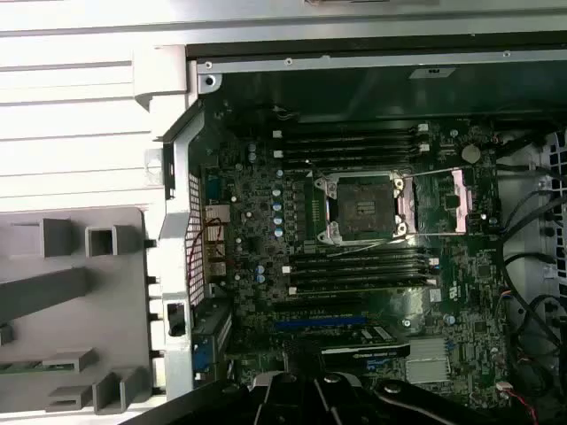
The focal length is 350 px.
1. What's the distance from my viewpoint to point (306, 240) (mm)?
362 millimeters
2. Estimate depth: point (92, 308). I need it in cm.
37.0 centimeters
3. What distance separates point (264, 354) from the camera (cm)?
29.3 centimeters
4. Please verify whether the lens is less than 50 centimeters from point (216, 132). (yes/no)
yes
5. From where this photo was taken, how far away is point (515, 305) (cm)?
37.4 centimeters
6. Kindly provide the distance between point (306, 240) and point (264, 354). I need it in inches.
4.8 inches
